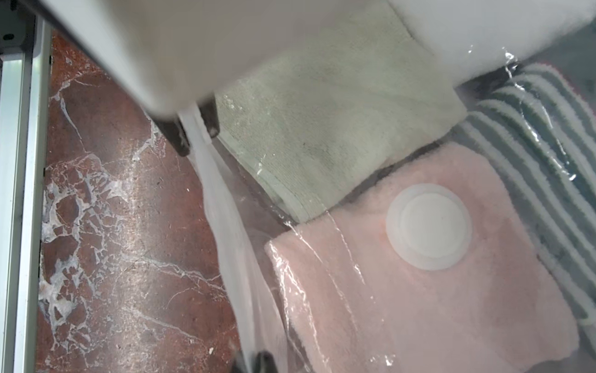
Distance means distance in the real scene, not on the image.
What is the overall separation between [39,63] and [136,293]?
23.1cm

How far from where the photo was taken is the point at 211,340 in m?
0.244

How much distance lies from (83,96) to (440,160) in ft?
1.019

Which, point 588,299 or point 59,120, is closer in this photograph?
point 588,299

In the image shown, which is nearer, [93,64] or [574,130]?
[574,130]

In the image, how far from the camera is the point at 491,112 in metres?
0.246

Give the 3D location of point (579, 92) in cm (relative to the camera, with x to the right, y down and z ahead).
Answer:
(19.3, -6.1, 25.0)

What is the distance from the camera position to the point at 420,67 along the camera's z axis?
0.809 ft

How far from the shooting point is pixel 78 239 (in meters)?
0.246

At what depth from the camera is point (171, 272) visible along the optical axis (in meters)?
0.250

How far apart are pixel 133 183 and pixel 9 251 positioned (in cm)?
12.2

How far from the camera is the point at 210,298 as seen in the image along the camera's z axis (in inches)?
9.85

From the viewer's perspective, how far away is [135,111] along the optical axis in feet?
0.892

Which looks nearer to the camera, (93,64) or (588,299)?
(588,299)

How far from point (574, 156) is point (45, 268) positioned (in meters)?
0.412

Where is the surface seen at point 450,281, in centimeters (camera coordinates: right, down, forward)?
(9.3, 5.5, 21.1)

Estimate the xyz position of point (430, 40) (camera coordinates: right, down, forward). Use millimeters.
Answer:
(99, -104, 257)

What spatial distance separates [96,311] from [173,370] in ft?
0.260

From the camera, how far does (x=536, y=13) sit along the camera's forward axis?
25.7cm

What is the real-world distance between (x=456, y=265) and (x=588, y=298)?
0.091m

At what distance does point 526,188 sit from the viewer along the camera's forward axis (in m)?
0.238
